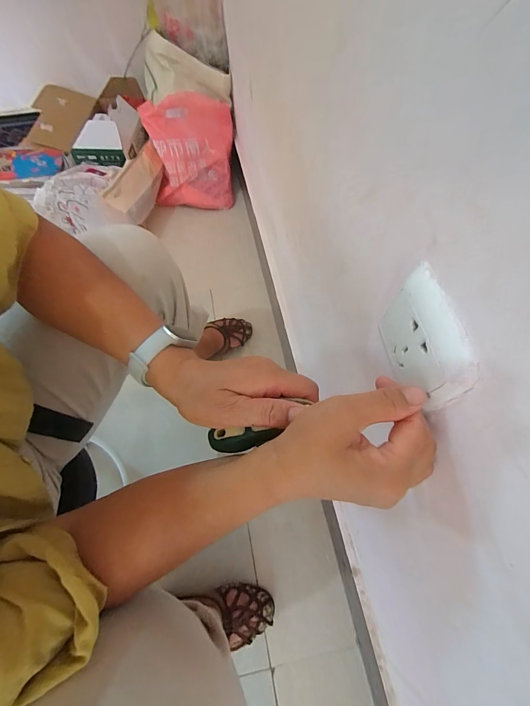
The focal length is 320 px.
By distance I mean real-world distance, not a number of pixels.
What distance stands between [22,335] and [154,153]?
33.67 inches

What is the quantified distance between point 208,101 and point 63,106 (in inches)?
17.65

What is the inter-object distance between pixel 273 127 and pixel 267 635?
125.7cm

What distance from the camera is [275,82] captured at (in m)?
0.880

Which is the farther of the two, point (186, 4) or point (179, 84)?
point (179, 84)

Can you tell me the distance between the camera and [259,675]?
1.698 feet

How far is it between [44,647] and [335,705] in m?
0.562

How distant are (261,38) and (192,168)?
340mm

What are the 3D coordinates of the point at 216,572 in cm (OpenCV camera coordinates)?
(-8.8, 39.3, 55.8)

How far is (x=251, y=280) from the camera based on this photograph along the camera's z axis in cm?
90.8

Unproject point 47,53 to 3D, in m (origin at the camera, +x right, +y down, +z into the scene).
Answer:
(-0.624, -0.856, 0.918)

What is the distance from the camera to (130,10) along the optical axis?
838 mm

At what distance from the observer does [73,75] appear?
0.964 meters

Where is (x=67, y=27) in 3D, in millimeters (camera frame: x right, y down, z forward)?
(-538, -885, 875)

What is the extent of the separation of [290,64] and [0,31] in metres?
0.788

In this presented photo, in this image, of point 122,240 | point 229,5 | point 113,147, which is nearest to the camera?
point 122,240

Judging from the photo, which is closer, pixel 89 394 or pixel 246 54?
pixel 89 394

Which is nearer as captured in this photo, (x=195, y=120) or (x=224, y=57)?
(x=224, y=57)

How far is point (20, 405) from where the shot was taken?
0.913 ft

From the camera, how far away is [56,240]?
271 mm

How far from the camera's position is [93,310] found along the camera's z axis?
0.267 m

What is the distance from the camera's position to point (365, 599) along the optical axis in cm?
46.8

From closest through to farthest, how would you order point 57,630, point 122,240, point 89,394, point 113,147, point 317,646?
point 57,630 → point 122,240 → point 89,394 → point 317,646 → point 113,147
